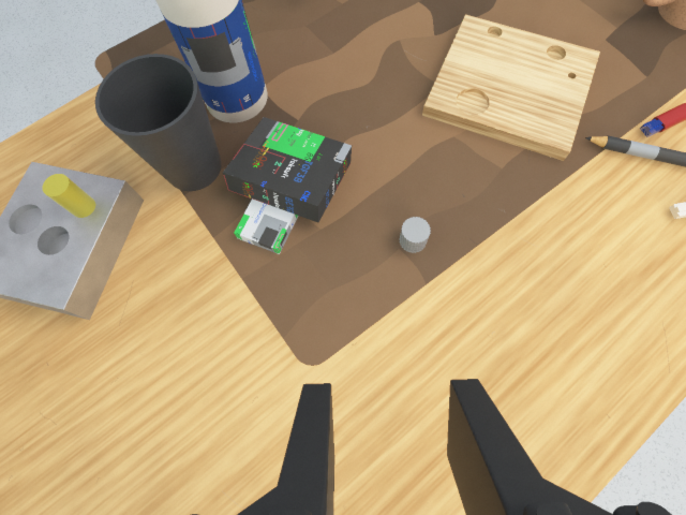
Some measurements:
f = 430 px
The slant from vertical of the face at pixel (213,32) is 0 degrees.
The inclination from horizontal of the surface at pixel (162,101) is 83 degrees.
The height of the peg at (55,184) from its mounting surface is 1.5 inches.
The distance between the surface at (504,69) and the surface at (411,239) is 8.5 inches.
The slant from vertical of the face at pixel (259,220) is 90 degrees.
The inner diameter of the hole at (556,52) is 0.8 inches.
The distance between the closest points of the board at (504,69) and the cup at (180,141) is 8.0 inches.
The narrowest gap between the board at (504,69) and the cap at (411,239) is 4.7 inches.
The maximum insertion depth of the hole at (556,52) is 0.3 inches.
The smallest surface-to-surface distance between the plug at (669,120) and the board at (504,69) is 2.3 inches.
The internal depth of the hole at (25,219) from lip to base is 0.3 inches.
